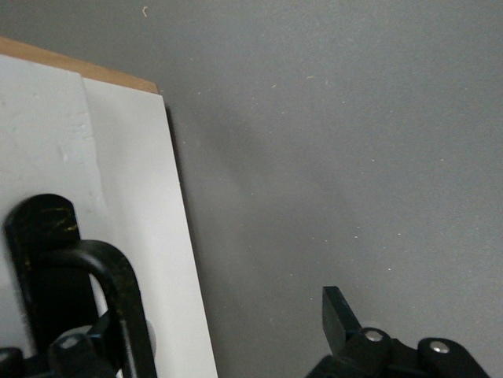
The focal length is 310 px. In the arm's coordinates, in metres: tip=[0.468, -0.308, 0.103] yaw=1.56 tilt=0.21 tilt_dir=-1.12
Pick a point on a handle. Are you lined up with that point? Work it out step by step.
Handle: pixel (119, 292)
Spot straight below the gripper: (265, 238)
Gap right in the picture ≈ -0.037 m
Gap up in the picture ≈ 0.029 m (as if seen from straight overhead; perspective puts the point's pixel below the landing spot)
Picture right, in the arm's axes = (cos(yaw), sin(yaw)) = (cos(1.56), sin(1.56)) = (0.011, 1.000)
Picture up, in the arm's axes = (-sin(yaw), cos(yaw)) = (-1.000, 0.011)
Move = gap right × picture right + gap up × picture up = -0.037 × (0.011, 1.000) + 0.029 × (-1.000, 0.011) = (-0.029, -0.037) m
Target = tip + move = (0.468, -0.308) + (-0.029, -0.037) = (0.439, -0.345) m
Length of the move = √((-0.029)² + (-0.037)²) = 0.047 m
Lined up (within 0.02 m)? 0.047 ≥ 0.02, so no
